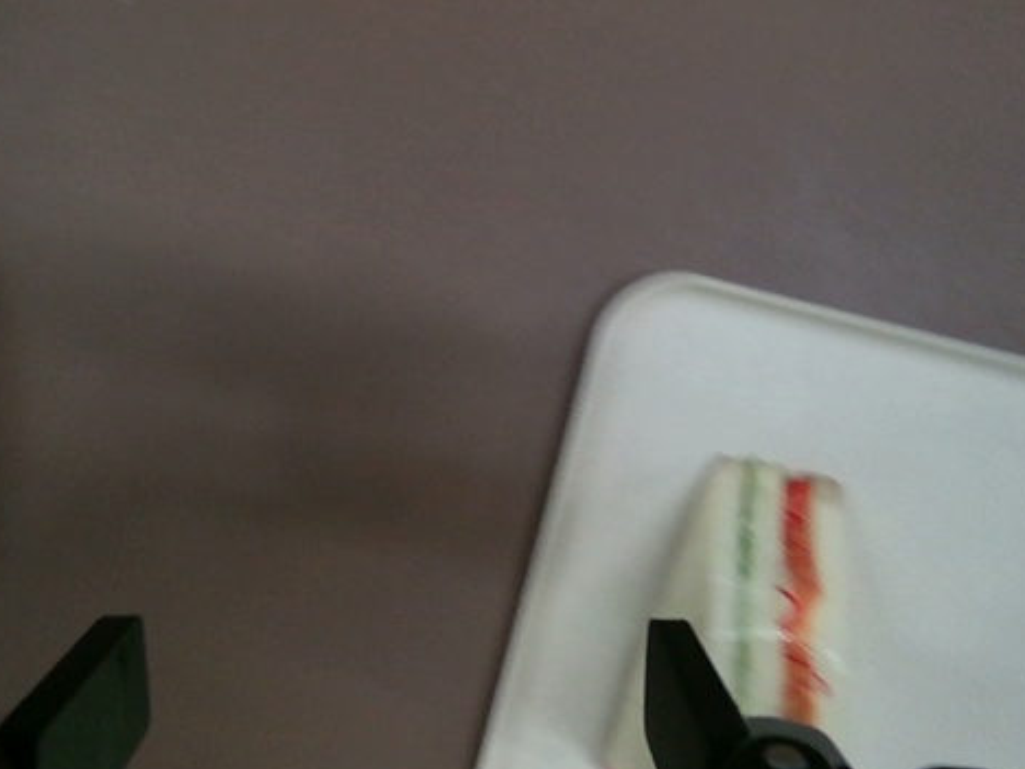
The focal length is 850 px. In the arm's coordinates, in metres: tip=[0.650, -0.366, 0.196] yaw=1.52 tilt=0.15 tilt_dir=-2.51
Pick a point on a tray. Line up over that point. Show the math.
Tray: at (997, 472)
Going straight down, the gripper lands at: (478, 460)
Error right in the image ≈ 0.206 m
Error up in the image ≈ -0.004 m
Image right, in the arm's axes = (cos(yaw), sin(yaw)) = (cos(1.52), sin(1.52)) = (0.051, 0.999)
Image up, in the arm's axes = (-sin(yaw), cos(yaw)) = (-0.999, 0.051)
Move = error right · image right + error up · image up = 0.206 · (0.051, 0.999) + (-0.004) · (-0.999, 0.051) = (0.015, 0.206) m
Target = tip + move = (0.650, -0.366) + (0.015, 0.206) = (0.665, -0.160) m
Distance to move = √(0.015² + 0.206²) = 0.207 m
Lined up to begin with (within 0.02 m)? 0.207 ≥ 0.02, so no
